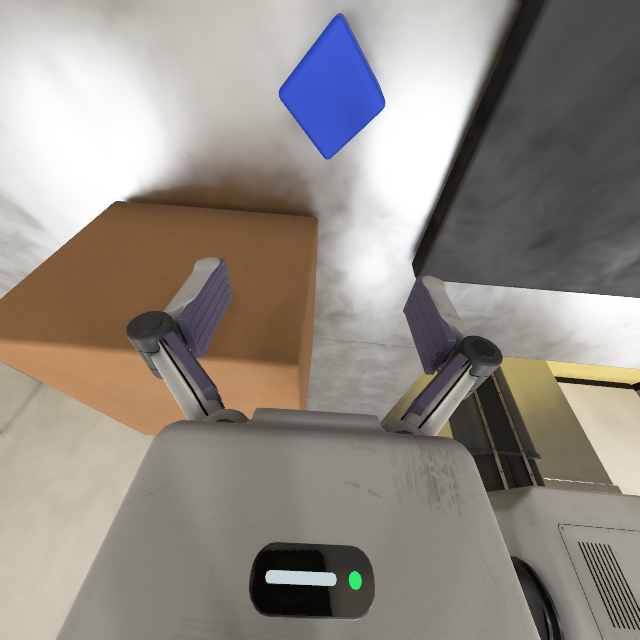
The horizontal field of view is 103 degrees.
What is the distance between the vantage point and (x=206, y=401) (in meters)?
0.077

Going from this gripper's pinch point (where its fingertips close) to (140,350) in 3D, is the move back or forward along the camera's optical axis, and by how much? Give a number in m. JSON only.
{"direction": "back", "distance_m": 0.046}

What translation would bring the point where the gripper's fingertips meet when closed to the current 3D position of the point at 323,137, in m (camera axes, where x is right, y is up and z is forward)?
(0.002, 0.105, 0.035)

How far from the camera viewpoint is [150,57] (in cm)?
18.2

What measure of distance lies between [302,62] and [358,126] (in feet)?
0.150

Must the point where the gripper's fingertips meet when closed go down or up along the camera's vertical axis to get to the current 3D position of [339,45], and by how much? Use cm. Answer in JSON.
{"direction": "up", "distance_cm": 13.1}

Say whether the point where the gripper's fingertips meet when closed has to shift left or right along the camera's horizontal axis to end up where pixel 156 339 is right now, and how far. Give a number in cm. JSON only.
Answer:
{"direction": "left", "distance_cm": 5.7}

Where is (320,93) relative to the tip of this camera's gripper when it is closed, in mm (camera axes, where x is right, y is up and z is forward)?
(0, 119, 18)

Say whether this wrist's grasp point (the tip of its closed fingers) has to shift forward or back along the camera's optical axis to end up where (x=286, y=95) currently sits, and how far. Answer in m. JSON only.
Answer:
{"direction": "forward", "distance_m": 0.020}

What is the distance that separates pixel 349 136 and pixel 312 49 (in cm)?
4.7

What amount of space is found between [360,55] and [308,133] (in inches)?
1.87

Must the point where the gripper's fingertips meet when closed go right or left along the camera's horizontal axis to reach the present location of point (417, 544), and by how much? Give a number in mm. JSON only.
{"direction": "right", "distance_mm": 16}

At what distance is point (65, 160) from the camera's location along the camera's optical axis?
0.794ft

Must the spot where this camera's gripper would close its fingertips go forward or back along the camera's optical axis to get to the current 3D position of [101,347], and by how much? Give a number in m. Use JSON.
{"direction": "forward", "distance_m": 0.024}

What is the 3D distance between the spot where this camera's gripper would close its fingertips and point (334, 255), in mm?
183

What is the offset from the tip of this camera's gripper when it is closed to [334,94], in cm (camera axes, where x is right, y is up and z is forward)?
(0.9, 11.8, 1.8)

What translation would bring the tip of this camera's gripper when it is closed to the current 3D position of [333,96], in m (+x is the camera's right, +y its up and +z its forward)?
(0.008, 0.118, 0.018)

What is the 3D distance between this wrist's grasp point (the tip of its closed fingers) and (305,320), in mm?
60

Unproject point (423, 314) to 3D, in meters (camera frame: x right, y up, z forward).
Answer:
(0.049, 0.003, 0.118)

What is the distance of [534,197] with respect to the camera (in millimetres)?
210
